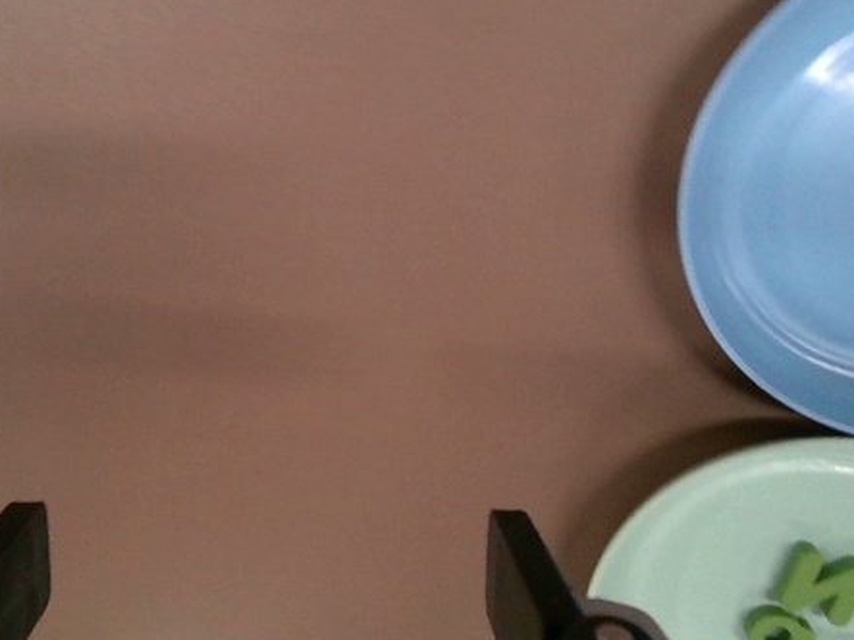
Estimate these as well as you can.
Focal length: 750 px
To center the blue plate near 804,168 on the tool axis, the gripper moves 8.1 in right and 3.5 in up.
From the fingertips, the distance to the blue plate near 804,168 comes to 10.4 in.
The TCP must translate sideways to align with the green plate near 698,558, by 7.4 in right.
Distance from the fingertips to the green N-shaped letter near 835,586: 11.9 in.
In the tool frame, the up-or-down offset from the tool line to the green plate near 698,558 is 3.5 in down.
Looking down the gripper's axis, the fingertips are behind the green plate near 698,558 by 6.8 in.
